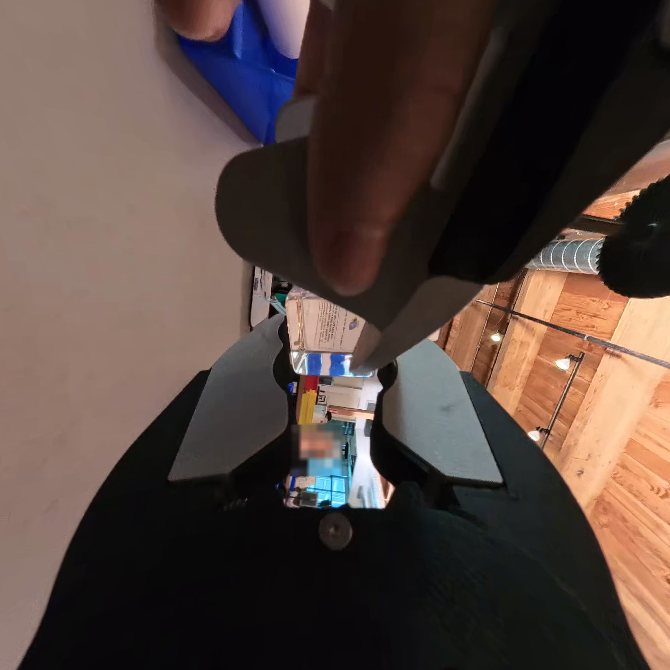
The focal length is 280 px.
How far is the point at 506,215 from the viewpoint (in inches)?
1.81

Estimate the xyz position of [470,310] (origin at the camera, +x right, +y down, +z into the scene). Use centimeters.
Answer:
(222.3, -41.0, 462.2)

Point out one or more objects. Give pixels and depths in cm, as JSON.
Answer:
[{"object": "dark screw", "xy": [335, 531], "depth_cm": 5.2}]

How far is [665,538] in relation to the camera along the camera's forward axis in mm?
1964

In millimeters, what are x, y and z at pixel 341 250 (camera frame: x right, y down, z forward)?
(1, -16, 53)

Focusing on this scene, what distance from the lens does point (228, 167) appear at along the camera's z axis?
0.053 m

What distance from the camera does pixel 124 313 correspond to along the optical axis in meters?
0.206

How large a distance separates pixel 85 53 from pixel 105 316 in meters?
0.144

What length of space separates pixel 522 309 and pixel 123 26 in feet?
12.834

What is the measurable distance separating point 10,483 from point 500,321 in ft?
16.001

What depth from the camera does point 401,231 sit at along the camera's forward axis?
0.180ft

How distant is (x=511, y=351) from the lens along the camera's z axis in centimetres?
342.8

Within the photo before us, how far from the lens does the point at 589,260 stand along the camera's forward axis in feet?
6.624

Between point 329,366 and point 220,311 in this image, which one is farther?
point 220,311

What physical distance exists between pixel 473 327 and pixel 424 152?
202.46 inches

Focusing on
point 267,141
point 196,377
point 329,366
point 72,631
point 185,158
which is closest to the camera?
point 72,631

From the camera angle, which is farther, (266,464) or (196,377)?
(196,377)

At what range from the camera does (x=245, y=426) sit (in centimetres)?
7.3
